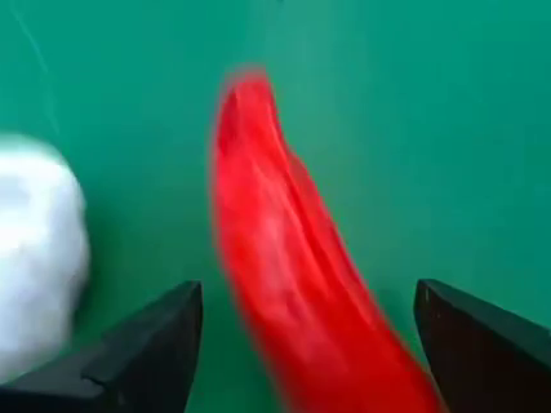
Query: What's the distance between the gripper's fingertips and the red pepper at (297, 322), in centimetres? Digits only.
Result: 0.5
